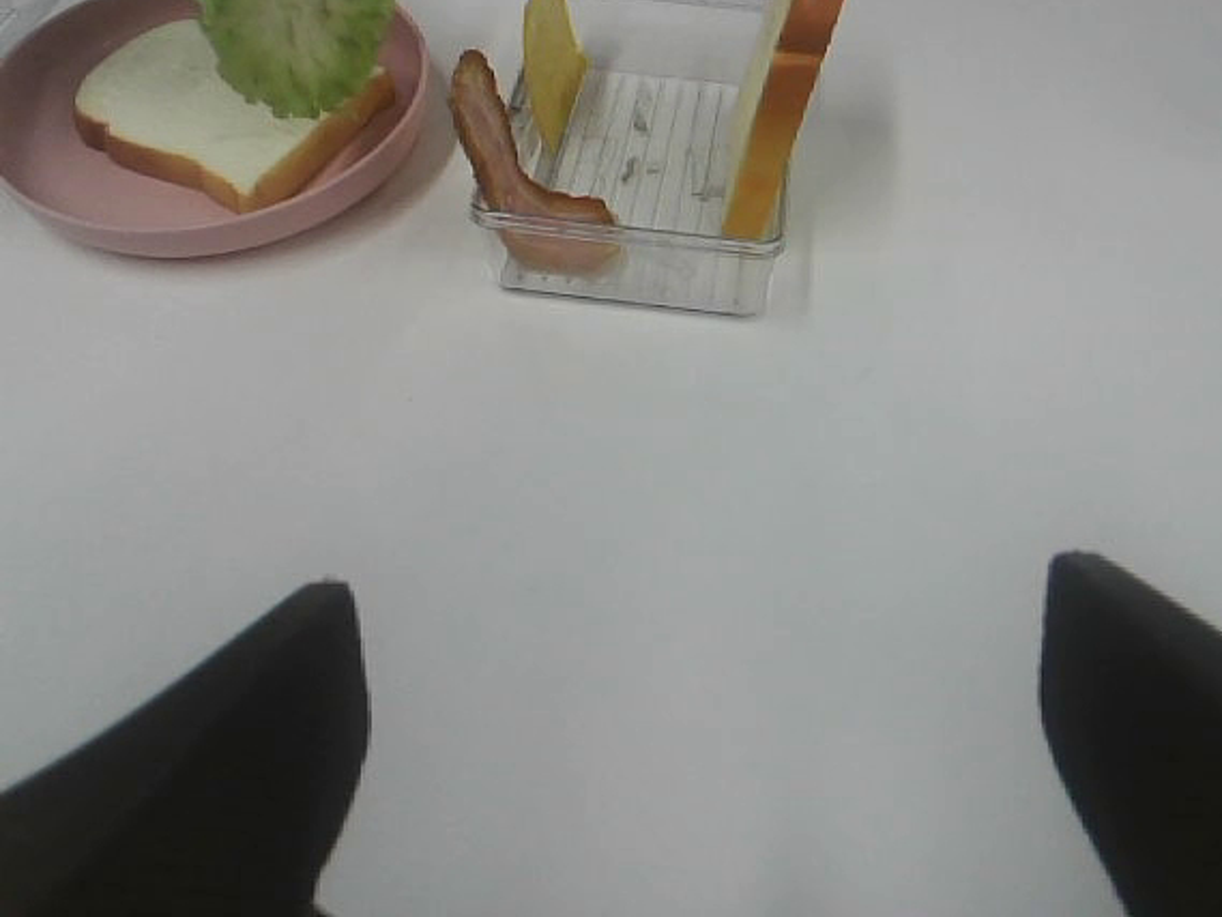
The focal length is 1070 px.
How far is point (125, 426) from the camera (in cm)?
42.5
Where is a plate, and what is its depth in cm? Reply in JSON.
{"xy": [108, 207], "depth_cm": 49.6}
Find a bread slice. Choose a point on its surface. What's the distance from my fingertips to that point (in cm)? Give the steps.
Where the fingertips would meet: pixel (688, 642), depth ≈ 12.0 cm
Bread slice: pixel (155, 102), depth ≈ 51.4 cm
Forward = object depth − fingertip depth = 51.4 − 12.0 = 39.4 cm
Right of the fingertips ≈ -25.2 cm
Down from the fingertips ≈ -15.5 cm
Straight-line distance = √(forward² + right² + down²) = √(39.4² + (-25.2)² + (-15.5)²) = 49.3 cm
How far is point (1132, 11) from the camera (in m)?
0.644
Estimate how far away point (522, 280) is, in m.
0.475
